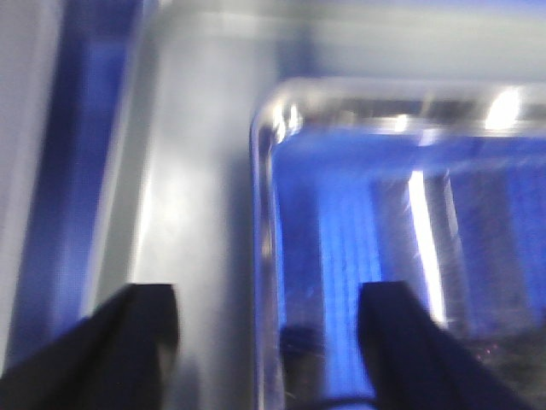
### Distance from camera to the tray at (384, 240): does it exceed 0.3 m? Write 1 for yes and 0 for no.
0

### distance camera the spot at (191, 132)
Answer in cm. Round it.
21 cm

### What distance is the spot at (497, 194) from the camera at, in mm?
235 mm

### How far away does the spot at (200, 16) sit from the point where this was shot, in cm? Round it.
22 cm

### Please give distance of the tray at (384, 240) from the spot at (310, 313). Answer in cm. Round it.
5 cm

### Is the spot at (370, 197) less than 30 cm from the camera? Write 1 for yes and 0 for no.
1

